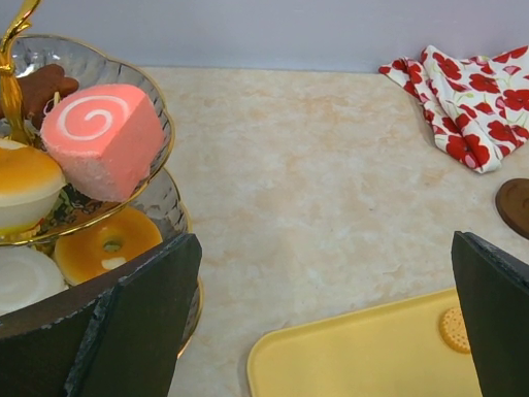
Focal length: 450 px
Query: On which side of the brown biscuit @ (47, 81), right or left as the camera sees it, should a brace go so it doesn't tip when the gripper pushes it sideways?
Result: Left
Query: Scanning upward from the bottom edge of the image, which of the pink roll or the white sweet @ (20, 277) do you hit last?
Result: The pink roll
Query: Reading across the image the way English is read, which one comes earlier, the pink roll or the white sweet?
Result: The white sweet
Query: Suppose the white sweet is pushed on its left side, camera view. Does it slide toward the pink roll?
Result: Yes
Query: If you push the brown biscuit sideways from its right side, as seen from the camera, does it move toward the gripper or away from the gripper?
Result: Away from the gripper
